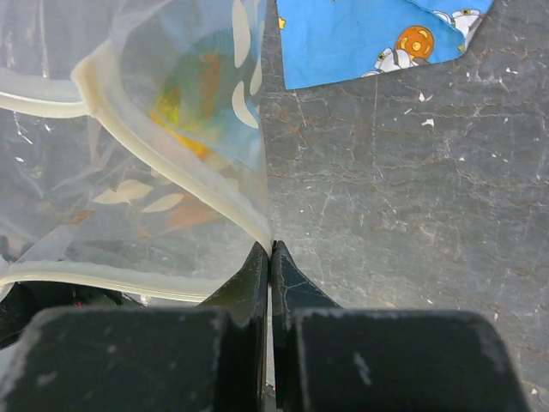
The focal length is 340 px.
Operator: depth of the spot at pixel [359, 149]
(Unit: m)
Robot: Roughly 0.344 m.
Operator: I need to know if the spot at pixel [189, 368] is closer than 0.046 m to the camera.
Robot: yep
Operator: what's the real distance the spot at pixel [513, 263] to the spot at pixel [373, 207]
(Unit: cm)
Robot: That's roughly 13.7 cm.
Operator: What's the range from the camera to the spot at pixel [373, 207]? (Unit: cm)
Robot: Looks like 34.6 cm.
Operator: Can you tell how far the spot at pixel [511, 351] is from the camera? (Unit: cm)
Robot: It's 32.0 cm away.
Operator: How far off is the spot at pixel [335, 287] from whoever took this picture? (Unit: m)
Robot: I'd estimate 0.370 m.
